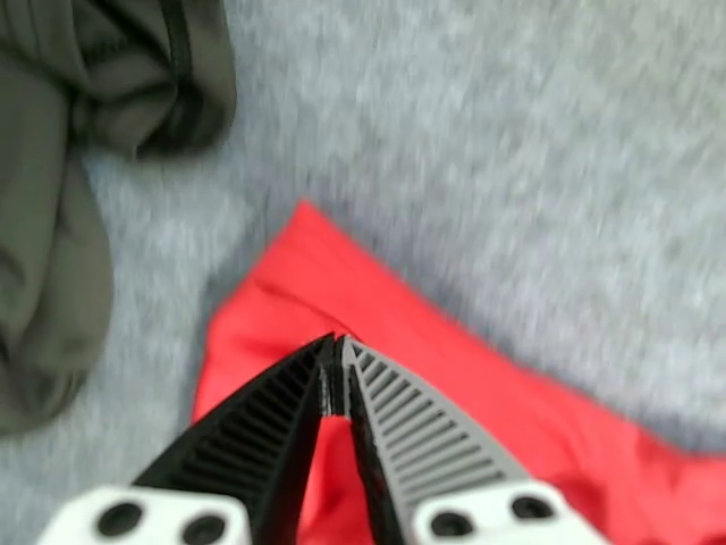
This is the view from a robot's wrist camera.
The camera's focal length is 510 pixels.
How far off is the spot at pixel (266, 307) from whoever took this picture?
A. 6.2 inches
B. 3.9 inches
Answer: A.
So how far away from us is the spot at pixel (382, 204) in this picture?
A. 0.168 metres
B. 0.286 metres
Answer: A.
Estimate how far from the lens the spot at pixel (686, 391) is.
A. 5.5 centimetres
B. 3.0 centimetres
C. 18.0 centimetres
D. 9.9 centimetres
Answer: C.
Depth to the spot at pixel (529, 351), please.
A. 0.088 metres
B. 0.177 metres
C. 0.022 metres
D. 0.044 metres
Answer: B.
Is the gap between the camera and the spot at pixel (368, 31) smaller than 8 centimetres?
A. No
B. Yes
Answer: A.
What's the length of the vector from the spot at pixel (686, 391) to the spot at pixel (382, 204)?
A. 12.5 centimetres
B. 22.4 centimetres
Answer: A.
